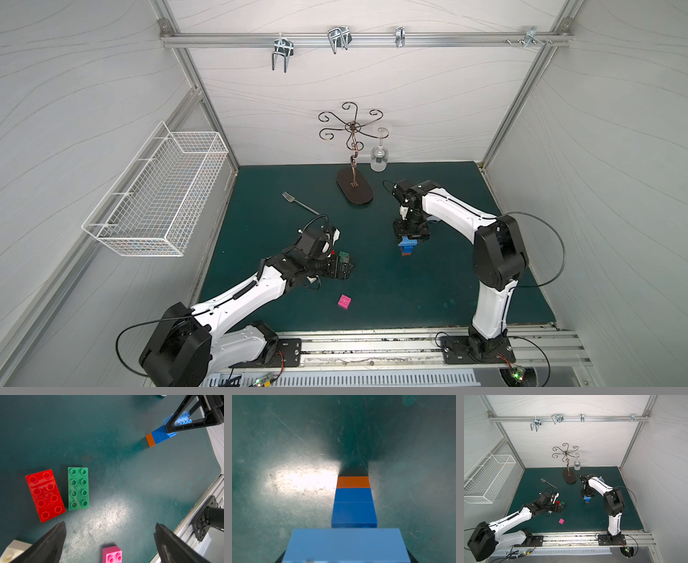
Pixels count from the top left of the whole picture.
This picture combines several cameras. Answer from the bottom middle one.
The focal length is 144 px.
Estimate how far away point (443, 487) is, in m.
0.152
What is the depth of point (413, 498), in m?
0.159
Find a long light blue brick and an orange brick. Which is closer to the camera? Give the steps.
Long light blue brick: at (346, 546), depth ≈ 7.4 cm
Orange brick: at (353, 482), depth ≈ 13.8 cm
Comparison: 7.4 < 13.8
Closer: long light blue brick
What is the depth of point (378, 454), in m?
0.140
